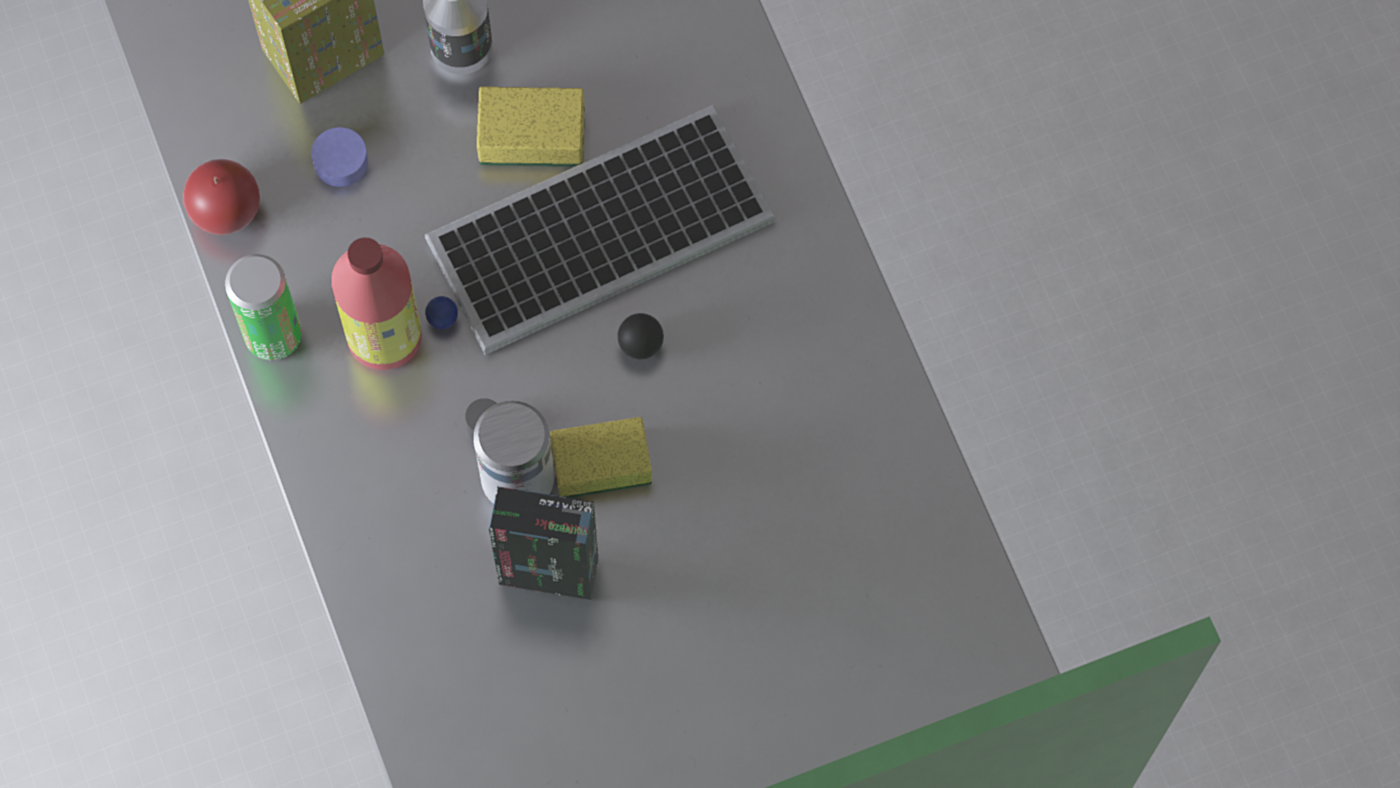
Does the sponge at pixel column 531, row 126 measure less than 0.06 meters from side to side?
no
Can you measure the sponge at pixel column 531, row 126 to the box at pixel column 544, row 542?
~0.46 meters
